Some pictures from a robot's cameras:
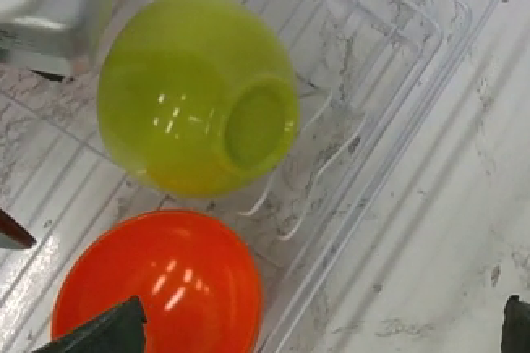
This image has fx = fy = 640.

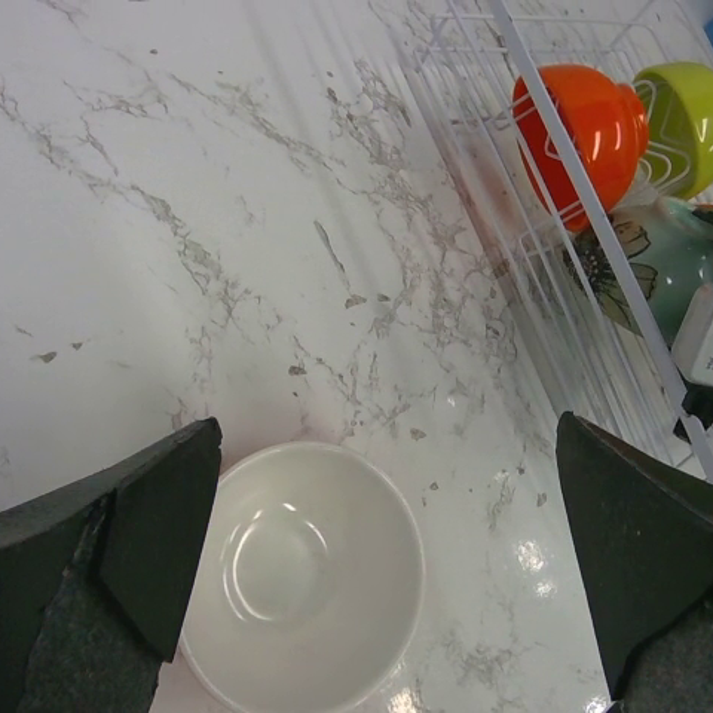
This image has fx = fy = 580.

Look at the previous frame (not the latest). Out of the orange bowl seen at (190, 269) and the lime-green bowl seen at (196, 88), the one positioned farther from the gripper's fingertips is the orange bowl.
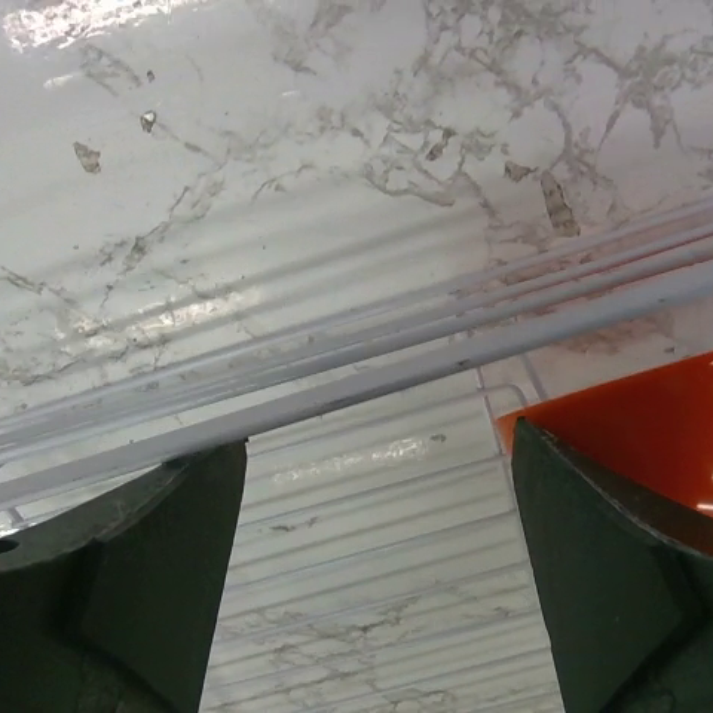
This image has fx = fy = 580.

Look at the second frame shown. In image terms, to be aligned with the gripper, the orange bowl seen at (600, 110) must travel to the left.
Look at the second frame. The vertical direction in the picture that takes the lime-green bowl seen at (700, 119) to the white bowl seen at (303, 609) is down.
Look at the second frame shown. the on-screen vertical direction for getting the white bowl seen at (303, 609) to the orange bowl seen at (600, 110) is up
